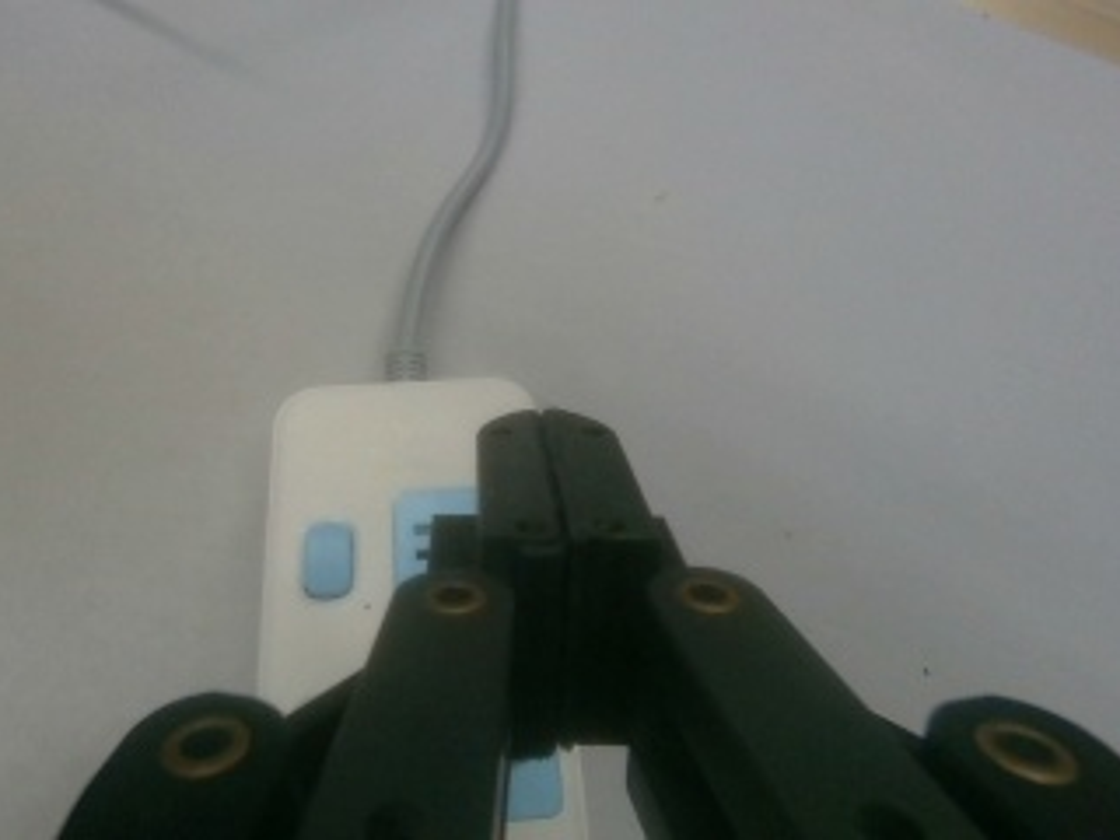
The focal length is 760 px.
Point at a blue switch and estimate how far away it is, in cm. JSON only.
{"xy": [330, 533], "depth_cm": 18.4}
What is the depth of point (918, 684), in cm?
19.9
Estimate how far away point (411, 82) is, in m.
0.308
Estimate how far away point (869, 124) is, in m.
0.303
